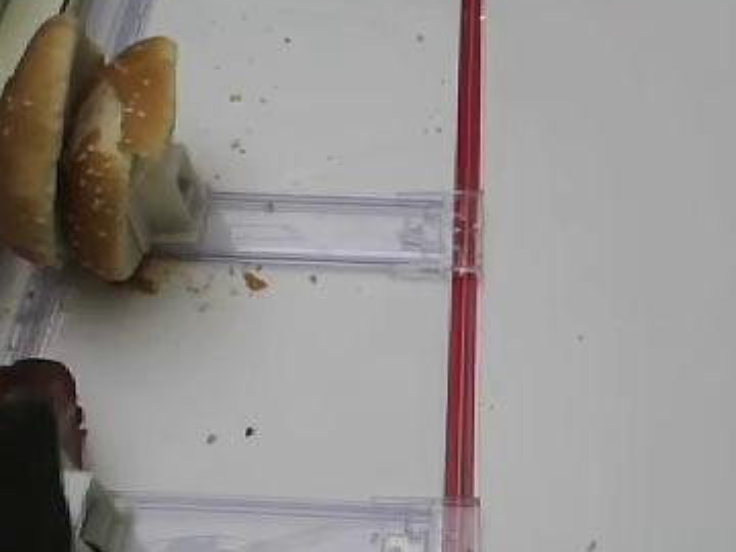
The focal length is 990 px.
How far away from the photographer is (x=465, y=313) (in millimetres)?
388

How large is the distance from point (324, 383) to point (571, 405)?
0.09m

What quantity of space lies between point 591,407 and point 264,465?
4.69 inches

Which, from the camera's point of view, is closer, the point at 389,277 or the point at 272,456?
the point at 272,456

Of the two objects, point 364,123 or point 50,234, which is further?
point 364,123

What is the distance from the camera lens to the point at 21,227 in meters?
0.34

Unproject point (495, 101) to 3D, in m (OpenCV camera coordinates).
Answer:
(0.058, -0.079, 0.447)

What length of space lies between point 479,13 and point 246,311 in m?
0.19

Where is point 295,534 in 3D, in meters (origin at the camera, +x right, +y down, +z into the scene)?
(-0.024, 0.086, 0.345)

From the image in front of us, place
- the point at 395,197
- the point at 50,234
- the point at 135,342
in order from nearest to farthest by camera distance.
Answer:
1. the point at 50,234
2. the point at 135,342
3. the point at 395,197

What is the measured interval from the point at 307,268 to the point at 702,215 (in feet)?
0.54

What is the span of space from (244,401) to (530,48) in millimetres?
217

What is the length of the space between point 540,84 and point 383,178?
3.56 inches

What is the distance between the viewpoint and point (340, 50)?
46.8cm

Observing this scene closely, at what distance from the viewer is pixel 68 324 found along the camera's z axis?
1.289ft

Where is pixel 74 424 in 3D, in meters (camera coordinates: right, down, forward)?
(-0.095, 0.047, 0.334)

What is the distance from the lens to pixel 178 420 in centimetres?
36.9

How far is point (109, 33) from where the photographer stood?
1.561ft

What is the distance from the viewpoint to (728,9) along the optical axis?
0.47 meters

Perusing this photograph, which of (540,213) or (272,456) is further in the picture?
(540,213)

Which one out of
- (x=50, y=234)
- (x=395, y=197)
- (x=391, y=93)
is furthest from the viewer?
(x=391, y=93)

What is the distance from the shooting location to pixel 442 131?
438 mm

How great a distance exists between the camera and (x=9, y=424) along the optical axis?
0.11m
